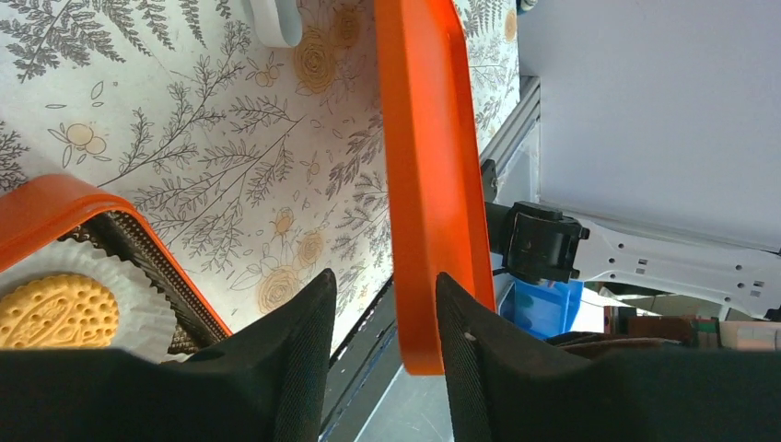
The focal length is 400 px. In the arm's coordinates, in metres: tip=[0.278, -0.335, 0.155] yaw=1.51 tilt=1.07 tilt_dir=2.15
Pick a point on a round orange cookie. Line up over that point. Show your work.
Round orange cookie: at (58, 312)
Where the gripper would land: (182, 211)
Gap right in the picture: about -0.068 m
Gap up in the picture: about -0.027 m
Picture right, in the arm's axes = (cos(yaw), sin(yaw)) = (cos(1.51), sin(1.51)) = (0.061, 0.998)
Picture up, in the arm's axes = (-sin(yaw), cos(yaw)) = (-0.998, 0.061)
Move = gap right * picture right + gap up * picture up = -0.068 * (0.061, 0.998) + (-0.027) * (-0.998, 0.061) = (0.023, -0.070) m
Target = tip + move = (0.278, -0.335) + (0.023, -0.070) = (0.301, -0.405) m
Length of the move = sqrt(0.023^2 + (-0.070)^2) = 0.074 m
Lined up already (within 0.02 m)? 0.074 >= 0.02, so no
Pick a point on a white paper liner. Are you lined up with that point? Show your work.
White paper liner: at (66, 257)
Where the gripper would land: (182, 211)
Gap right in the picture: about -0.061 m
Gap up in the picture: about -0.003 m
Picture right, in the arm's axes = (cos(yaw), sin(yaw)) = (cos(1.51), sin(1.51)) = (0.061, 0.998)
Picture up, in the arm's axes = (-sin(yaw), cos(yaw)) = (-0.998, 0.061)
Move = gap right * picture right + gap up * picture up = -0.061 * (0.061, 0.998) + (-0.003) * (-0.998, 0.061) = (-0.001, -0.061) m
Target = tip + move = (0.278, -0.335) + (-0.001, -0.061) = (0.277, -0.396) m
Length of the move = sqrt((-0.001)^2 + (-0.061)^2) = 0.061 m
Lined up (within 0.02 m)? 0.061 >= 0.02, so no
